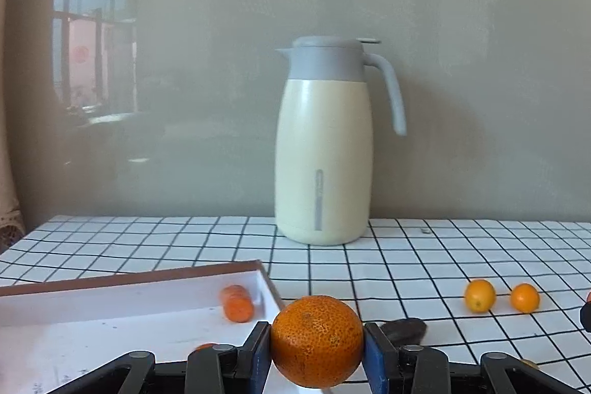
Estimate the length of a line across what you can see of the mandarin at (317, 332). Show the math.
Physical span ≈ 3.6 cm
Endpoints: (317, 295), (317, 388)
Span in the image = 388 − 295 = 93 px
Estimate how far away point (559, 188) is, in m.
0.62
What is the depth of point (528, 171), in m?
0.61
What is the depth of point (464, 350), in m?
0.31
